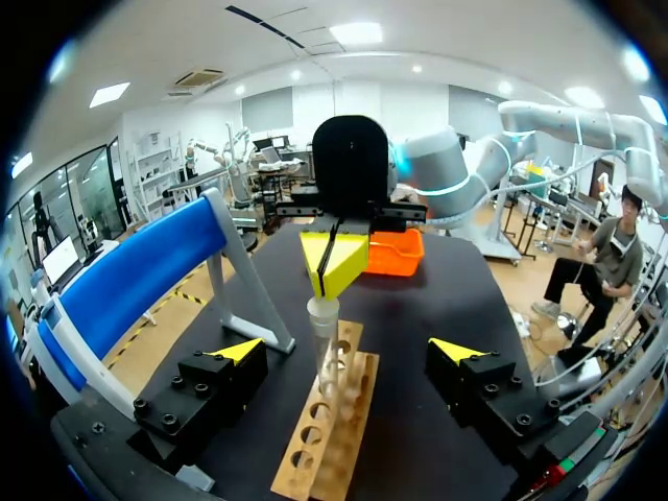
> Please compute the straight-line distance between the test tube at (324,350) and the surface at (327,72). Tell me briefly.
Somewhere around 505.8 cm.
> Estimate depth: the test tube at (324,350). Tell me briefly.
That's 16.2 cm.
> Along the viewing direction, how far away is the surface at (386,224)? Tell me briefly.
Maybe 19.6 cm.
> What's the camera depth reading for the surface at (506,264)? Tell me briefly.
187.9 cm, roughly.
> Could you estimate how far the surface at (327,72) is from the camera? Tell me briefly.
331.1 cm or so.
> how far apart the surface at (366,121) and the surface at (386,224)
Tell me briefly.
About 9.4 cm.
